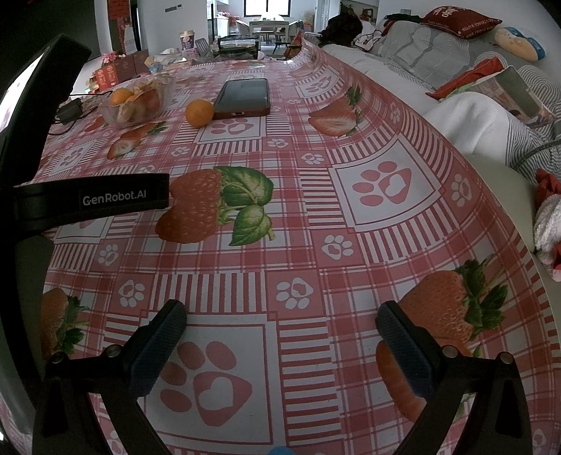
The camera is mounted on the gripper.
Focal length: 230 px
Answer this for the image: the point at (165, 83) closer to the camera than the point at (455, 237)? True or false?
false

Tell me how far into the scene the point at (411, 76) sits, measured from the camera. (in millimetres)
1139

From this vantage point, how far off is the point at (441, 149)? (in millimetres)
121

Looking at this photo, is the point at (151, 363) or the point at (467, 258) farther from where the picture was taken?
point at (467, 258)

